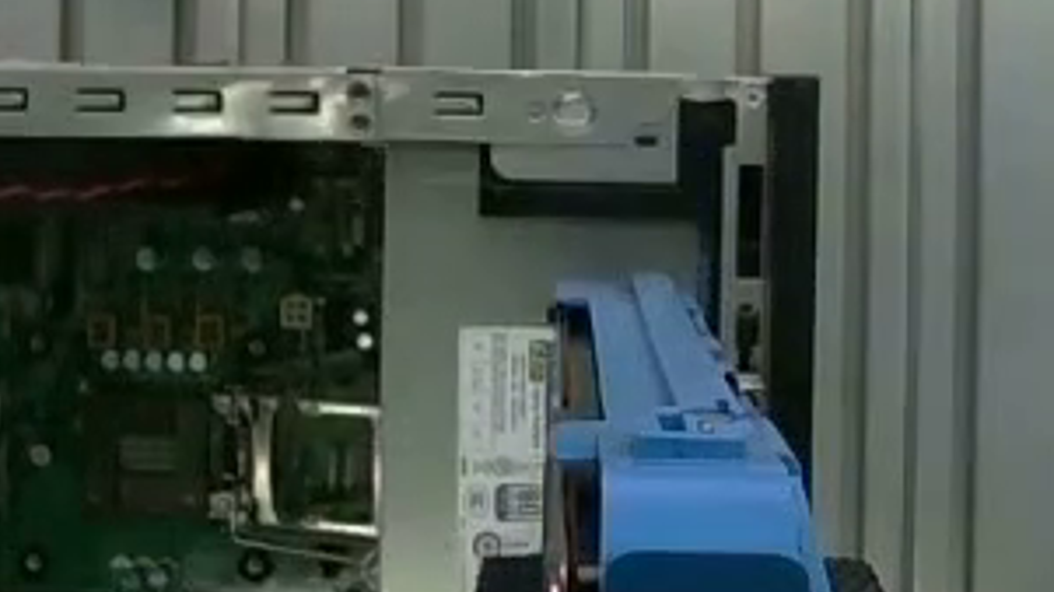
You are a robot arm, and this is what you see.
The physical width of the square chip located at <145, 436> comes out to 3.9 centimeters.
